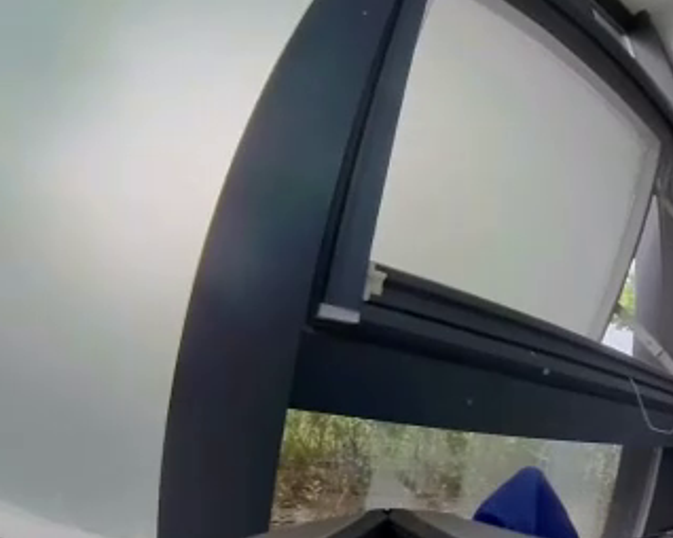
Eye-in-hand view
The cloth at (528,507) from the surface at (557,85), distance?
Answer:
0.917 m
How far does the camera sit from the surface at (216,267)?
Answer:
0.211 m
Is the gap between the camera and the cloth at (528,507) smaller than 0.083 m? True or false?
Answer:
False
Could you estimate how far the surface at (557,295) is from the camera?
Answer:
0.634 m
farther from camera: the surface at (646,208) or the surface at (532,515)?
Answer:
The surface at (646,208)
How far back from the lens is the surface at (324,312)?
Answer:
0.246 m
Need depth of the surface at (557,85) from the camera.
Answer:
0.669 m
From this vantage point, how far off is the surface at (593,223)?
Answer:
0.670 m
